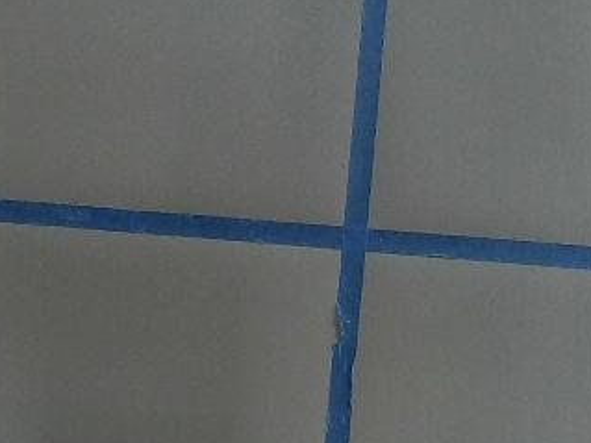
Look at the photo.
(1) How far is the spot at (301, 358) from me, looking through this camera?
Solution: ~0.369 metres
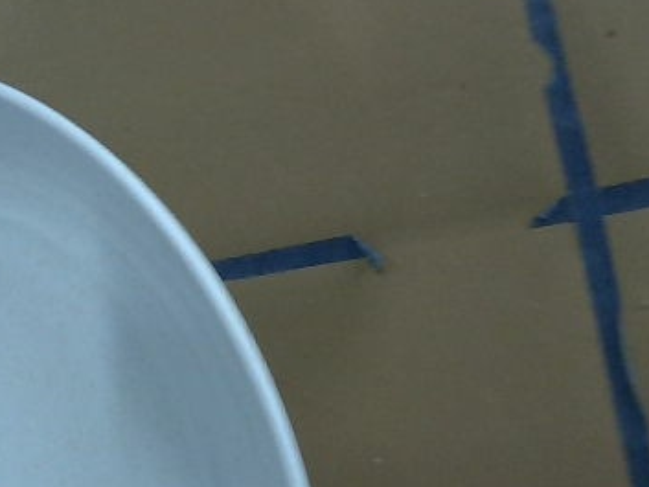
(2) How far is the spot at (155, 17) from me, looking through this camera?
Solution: ~0.391 metres
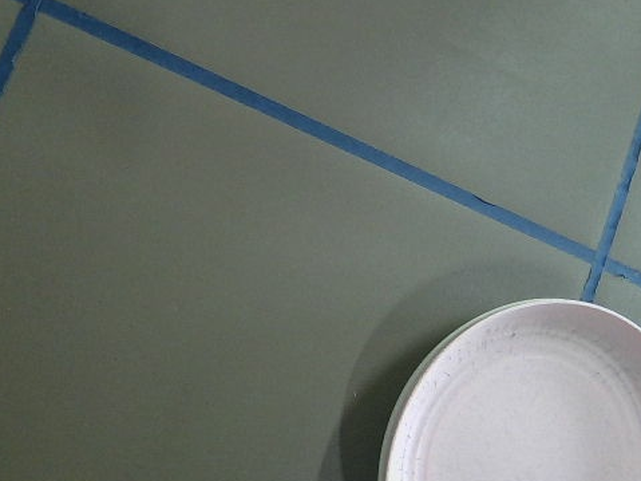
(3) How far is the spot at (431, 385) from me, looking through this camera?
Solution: ~0.391 metres
